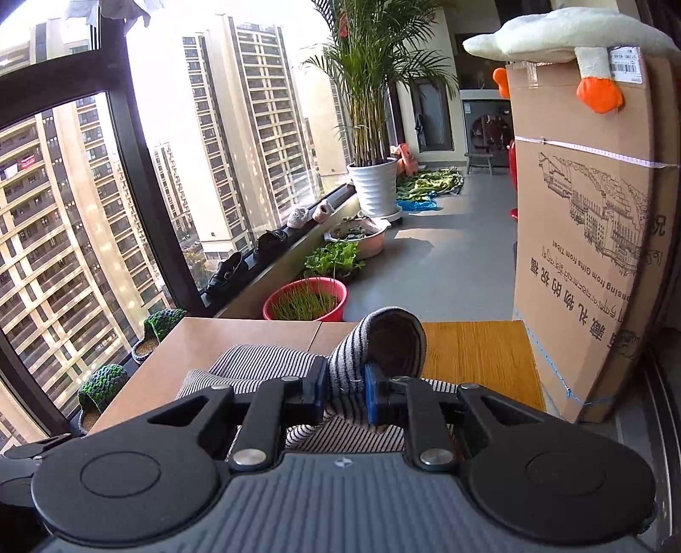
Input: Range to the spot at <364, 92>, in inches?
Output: approximately 64.3 inches
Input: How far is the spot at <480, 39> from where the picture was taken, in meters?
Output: approximately 0.519 meters
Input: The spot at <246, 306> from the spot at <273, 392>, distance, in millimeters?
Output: approximately 1174 millimeters
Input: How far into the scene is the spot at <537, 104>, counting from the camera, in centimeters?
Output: approximately 54.0 centimeters
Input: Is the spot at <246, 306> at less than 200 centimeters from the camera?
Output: yes
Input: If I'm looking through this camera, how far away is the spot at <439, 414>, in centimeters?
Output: approximately 7.3 centimeters
